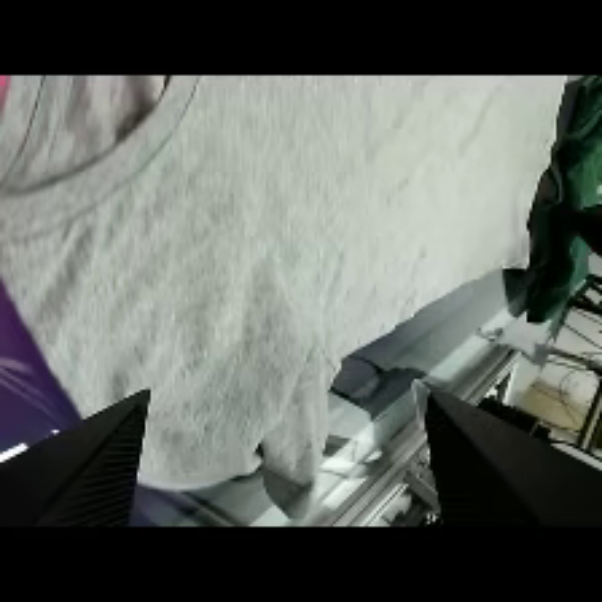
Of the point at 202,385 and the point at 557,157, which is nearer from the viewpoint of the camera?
the point at 202,385

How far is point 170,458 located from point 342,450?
0.230 metres

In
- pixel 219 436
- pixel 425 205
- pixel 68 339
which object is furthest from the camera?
pixel 425 205

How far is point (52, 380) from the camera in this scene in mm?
264

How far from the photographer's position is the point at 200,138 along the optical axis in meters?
0.290

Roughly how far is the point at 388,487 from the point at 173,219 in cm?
43.6

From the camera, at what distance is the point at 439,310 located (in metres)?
0.674

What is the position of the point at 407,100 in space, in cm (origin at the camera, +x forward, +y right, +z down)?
(43.4, 8.5, -14.2)

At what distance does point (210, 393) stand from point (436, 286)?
309mm

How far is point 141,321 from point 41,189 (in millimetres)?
80

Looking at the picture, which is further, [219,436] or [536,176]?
[536,176]

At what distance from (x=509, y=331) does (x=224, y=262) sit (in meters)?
0.660

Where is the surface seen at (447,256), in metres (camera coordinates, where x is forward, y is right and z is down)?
(0.592, 0.153, -0.050)

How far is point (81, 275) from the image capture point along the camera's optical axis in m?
0.258

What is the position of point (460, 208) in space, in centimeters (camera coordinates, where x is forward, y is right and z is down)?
(57.9, 16.2, -9.3)

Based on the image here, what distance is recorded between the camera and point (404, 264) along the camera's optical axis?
519 millimetres

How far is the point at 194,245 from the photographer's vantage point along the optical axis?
30.7cm

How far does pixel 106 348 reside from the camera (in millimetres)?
279

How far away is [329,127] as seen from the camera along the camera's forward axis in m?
0.370

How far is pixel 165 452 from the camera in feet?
1.102

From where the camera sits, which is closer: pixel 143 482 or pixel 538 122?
pixel 143 482

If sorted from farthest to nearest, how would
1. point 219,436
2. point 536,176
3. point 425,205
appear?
point 536,176 → point 425,205 → point 219,436

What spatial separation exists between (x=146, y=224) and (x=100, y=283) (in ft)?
0.108
